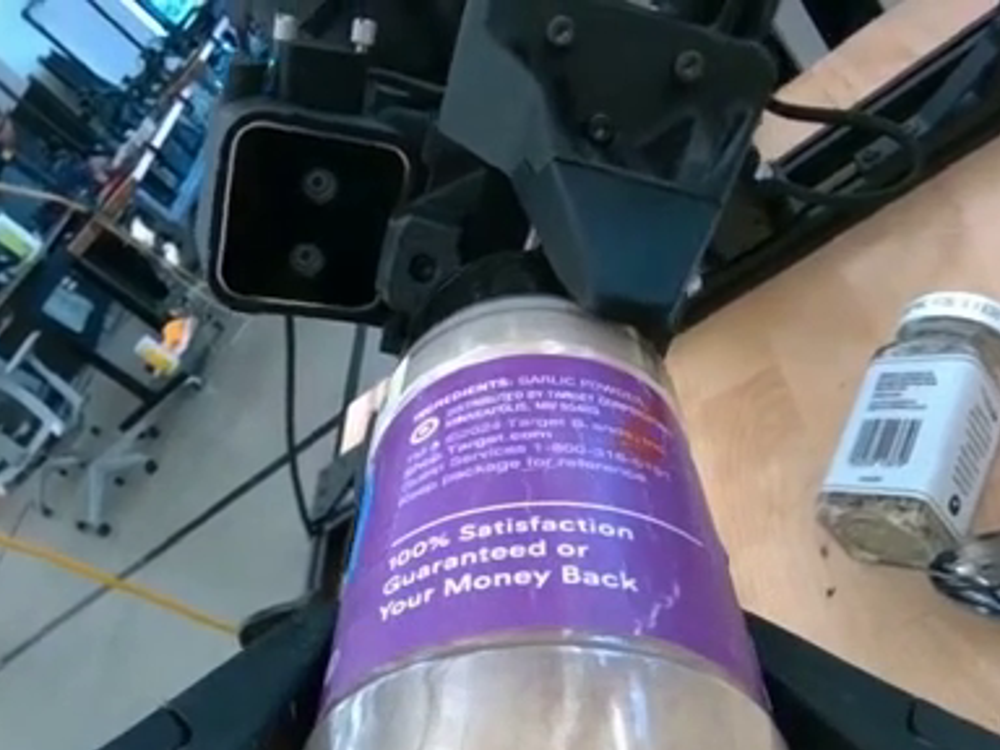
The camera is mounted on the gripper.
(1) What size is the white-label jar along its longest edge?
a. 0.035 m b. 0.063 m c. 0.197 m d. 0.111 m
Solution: d. 0.111 m
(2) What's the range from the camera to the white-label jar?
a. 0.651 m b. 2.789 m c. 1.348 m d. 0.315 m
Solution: d. 0.315 m
